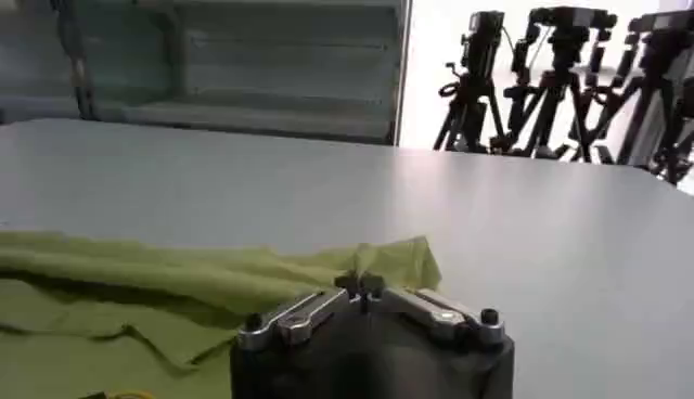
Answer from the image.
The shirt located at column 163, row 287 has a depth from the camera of 25.9cm.
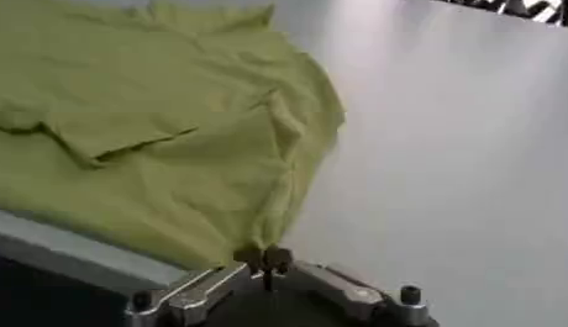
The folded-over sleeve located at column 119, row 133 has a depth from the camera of 29.4cm.
